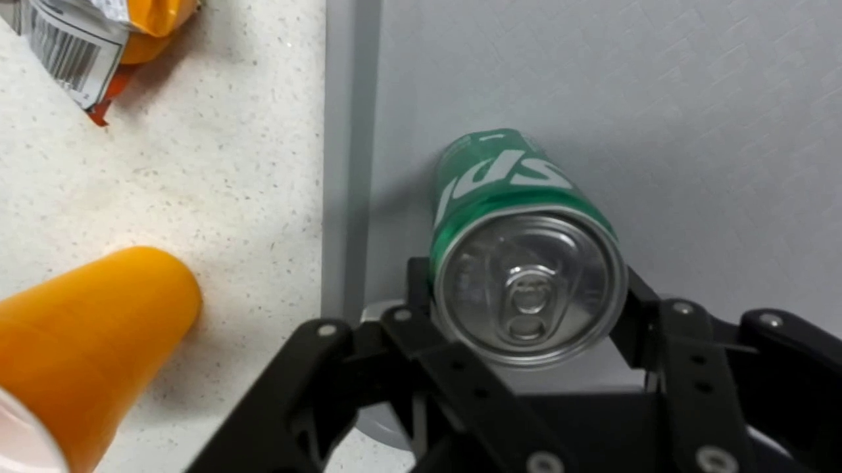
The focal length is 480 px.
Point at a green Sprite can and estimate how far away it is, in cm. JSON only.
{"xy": [530, 278], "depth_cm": 13.4}
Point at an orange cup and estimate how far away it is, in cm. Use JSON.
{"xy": [95, 326], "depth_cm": 19.4}
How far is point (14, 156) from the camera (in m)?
0.249
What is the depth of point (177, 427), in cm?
31.0
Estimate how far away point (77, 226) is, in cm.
26.1
